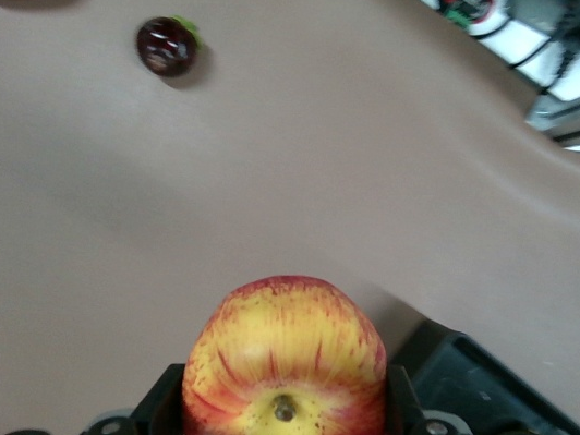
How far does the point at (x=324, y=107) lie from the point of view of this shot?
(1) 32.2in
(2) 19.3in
2
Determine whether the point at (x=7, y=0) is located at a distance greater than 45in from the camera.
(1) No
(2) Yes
1
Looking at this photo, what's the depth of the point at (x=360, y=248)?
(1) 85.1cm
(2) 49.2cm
2
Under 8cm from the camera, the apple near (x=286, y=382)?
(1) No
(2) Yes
1
